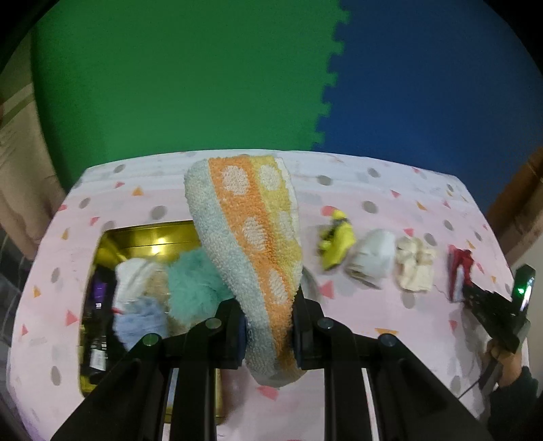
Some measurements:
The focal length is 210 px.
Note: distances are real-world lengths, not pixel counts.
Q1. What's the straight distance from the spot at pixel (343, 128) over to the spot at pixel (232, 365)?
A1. ~50.1 centimetres

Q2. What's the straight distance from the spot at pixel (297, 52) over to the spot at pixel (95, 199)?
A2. ~51.9 centimetres

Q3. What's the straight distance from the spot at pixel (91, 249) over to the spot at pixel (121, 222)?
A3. ~7.7 centimetres

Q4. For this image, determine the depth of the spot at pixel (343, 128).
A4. ~42.9 centimetres

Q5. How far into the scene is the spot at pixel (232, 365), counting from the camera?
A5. ~6.4 centimetres

